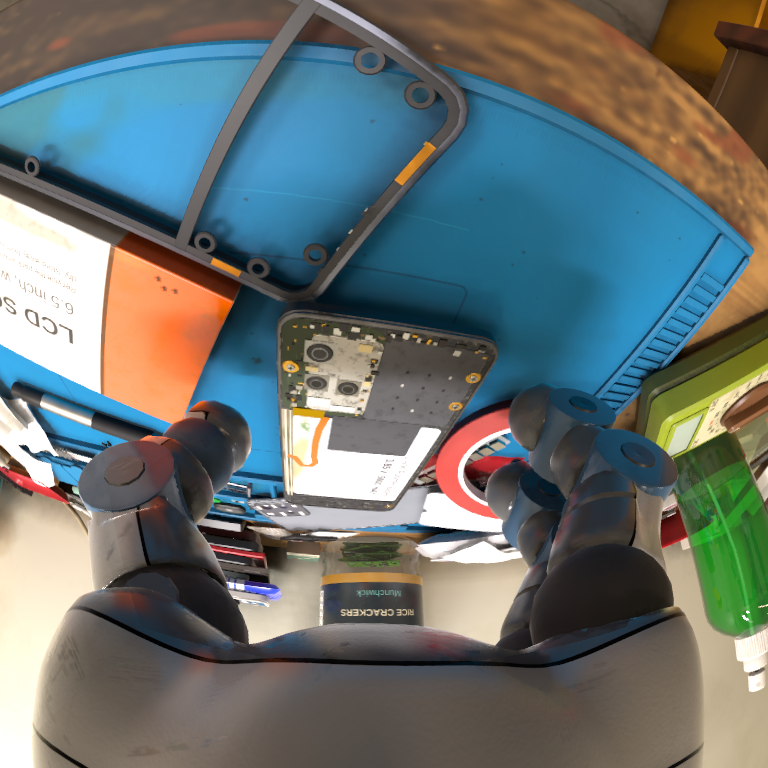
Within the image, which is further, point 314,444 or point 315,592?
point 315,592

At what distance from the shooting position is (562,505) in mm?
96

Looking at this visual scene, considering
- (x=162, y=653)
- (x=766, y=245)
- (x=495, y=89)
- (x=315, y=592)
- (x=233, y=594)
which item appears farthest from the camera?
(x=315, y=592)

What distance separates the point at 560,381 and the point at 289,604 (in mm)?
360

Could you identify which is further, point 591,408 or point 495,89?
point 591,408

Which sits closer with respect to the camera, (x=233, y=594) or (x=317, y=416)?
(x=317, y=416)

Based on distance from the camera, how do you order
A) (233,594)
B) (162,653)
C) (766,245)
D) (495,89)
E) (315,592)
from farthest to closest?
(315,592)
(233,594)
(766,245)
(495,89)
(162,653)

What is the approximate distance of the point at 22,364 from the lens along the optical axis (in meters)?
0.125

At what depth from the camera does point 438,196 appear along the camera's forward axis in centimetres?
8.5

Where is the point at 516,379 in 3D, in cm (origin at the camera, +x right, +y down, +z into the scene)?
(5.6, -0.2, 14.4)

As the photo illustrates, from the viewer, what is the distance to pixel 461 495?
19.3cm

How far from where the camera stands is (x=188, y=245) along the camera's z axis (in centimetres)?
8.4

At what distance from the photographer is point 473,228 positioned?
0.092 metres

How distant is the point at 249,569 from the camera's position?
272 mm

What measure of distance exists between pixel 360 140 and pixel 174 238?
5.6cm

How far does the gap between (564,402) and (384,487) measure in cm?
12.6

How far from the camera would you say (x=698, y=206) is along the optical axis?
75 millimetres

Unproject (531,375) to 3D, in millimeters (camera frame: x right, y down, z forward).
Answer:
(62, -4, 142)

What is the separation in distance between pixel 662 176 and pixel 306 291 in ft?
0.372

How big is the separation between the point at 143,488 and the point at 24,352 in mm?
118

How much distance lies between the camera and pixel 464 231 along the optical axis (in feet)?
0.305

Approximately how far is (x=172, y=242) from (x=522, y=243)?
10.0cm

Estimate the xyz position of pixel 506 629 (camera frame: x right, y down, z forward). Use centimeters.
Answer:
(2.9, 5.8, 6.8)
